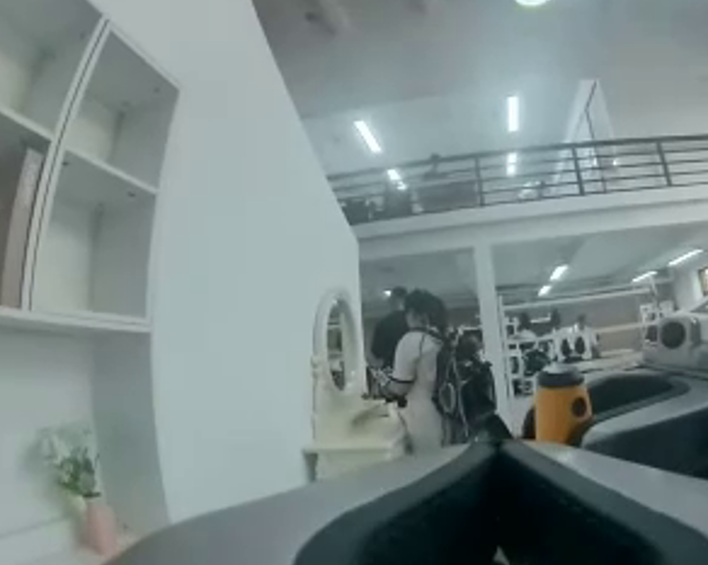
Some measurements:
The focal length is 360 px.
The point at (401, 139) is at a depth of 202 inches.
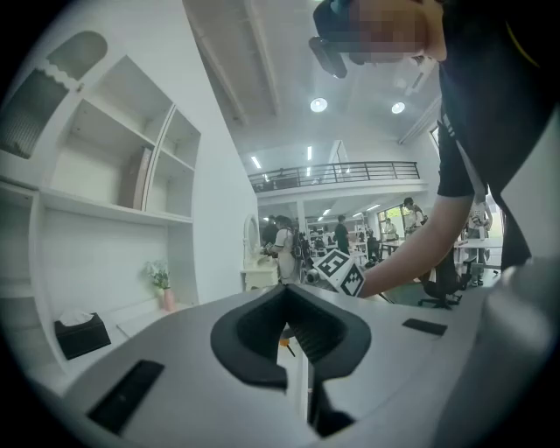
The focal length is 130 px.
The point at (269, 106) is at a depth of 133 inches.
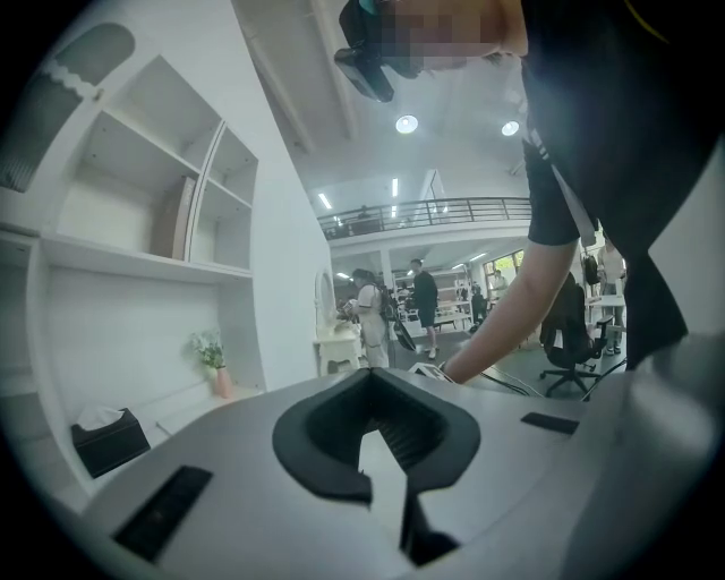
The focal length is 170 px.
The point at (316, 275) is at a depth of 70 inches.
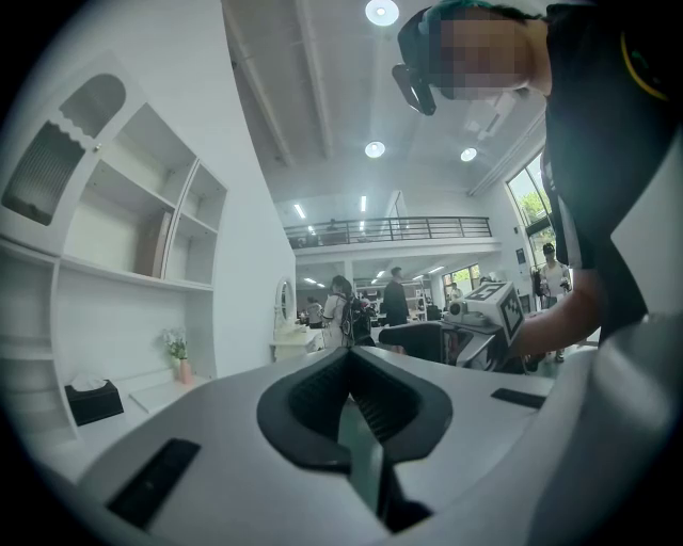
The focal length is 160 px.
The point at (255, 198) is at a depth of 54 inches.
